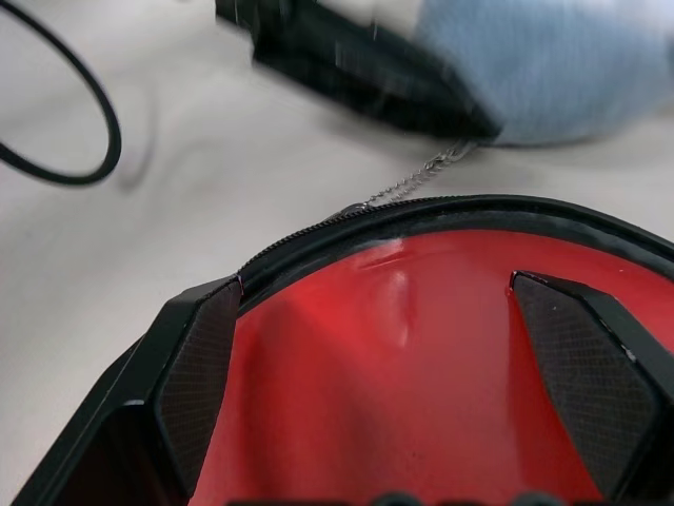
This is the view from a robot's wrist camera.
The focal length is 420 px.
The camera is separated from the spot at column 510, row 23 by 13.5 centimetres.
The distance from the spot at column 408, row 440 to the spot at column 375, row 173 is 10.3 centimetres.
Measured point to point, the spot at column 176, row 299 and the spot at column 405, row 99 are 10.2 centimetres apart.
